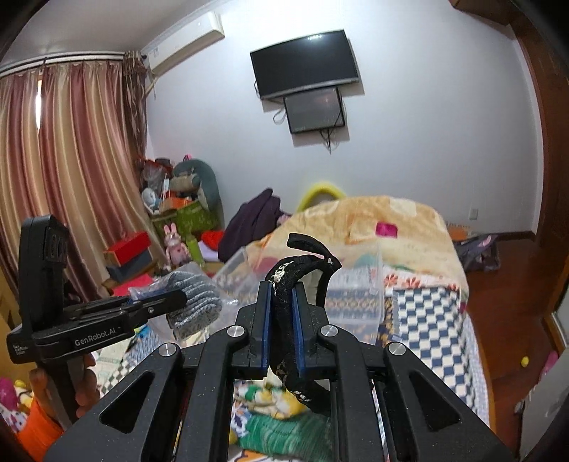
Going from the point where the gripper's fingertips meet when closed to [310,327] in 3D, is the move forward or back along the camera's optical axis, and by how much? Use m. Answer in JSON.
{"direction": "back", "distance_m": 0.049}

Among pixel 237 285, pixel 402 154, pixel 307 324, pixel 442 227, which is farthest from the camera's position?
pixel 402 154

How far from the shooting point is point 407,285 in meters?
0.366

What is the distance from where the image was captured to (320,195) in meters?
1.633

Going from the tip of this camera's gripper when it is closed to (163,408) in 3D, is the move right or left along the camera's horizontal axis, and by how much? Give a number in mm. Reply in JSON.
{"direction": "left", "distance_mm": 34}

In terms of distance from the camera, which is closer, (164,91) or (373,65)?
(373,65)

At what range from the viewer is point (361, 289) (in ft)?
1.123

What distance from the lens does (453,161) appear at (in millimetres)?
1160

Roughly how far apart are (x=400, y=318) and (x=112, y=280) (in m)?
1.390

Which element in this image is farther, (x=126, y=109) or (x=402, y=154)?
(x=126, y=109)

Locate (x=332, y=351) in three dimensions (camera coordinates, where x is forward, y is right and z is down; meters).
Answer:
(0.070, 0.020, 0.042)

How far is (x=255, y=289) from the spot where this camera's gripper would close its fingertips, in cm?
31.0

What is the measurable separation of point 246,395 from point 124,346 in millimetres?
306

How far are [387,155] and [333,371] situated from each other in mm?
1612

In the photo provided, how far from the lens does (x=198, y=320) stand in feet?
0.632

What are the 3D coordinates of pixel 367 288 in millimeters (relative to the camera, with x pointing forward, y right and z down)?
(340, 151, 88)

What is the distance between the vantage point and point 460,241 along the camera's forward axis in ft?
3.472

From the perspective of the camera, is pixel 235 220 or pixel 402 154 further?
pixel 402 154

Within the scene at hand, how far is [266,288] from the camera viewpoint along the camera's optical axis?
0.109 metres

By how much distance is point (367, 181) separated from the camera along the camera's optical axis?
1482mm

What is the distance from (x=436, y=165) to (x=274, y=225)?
1270mm

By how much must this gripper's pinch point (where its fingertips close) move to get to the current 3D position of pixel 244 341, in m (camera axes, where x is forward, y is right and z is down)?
(-0.056, -0.013, 0.002)

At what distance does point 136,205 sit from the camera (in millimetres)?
1625

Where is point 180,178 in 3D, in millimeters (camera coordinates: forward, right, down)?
(1795, -881, -520)

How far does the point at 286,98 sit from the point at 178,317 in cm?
156.3

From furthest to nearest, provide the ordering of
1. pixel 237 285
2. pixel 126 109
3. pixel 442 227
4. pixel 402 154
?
1. pixel 126 109
2. pixel 402 154
3. pixel 442 227
4. pixel 237 285

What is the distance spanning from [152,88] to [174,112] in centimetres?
50.4
